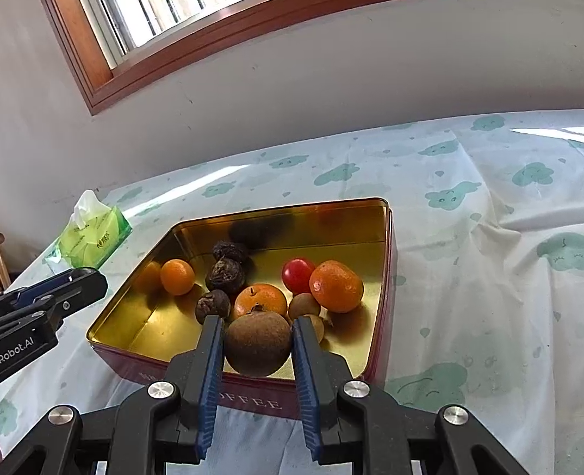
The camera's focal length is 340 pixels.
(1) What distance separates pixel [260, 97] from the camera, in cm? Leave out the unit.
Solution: 69.4
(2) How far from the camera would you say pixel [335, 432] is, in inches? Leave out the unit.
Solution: 2.6
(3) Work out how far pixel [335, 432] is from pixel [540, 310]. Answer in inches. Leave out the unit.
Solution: 8.1
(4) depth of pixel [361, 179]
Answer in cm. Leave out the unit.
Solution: 42.1
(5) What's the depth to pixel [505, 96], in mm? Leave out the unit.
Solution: 519
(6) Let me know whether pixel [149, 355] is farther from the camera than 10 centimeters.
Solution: yes
